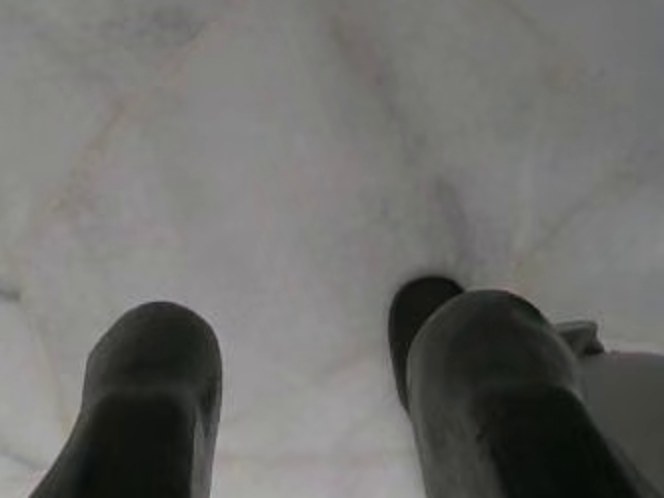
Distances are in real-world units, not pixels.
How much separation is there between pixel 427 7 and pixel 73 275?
31.2 centimetres

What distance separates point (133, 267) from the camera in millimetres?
583

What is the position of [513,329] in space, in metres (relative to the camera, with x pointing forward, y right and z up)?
(0.091, 0.020, -0.009)

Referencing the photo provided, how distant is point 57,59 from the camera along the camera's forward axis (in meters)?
0.58

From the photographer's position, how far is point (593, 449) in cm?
7.0

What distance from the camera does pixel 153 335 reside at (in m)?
0.09

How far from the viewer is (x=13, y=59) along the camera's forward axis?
1.905 ft

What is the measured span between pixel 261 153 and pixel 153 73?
3.75 inches

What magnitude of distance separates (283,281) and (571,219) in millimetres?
202

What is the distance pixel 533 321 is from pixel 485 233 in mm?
490

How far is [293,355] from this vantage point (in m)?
0.58

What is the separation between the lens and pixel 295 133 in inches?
22.67

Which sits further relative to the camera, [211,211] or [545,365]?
[211,211]

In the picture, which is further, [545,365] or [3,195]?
[3,195]

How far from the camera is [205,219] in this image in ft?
1.90

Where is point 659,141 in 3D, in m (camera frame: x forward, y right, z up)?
(0.572, 0.217, 0.071)

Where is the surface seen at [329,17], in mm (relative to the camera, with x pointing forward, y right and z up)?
(574, -3, 158)

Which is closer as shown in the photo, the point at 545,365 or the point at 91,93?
the point at 545,365

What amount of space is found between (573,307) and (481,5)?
215mm

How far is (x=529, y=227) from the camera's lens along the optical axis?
0.57 metres

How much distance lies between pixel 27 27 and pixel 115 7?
6.6 cm
